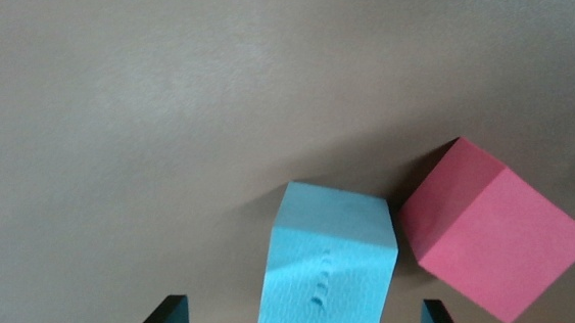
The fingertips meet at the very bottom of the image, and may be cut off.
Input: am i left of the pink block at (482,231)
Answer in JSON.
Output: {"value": true}
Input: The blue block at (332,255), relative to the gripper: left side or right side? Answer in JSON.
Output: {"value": "right"}
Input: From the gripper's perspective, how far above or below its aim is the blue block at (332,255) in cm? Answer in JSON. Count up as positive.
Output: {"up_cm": 2.1}
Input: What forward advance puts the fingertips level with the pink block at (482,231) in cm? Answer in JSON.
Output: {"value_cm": 2.0}
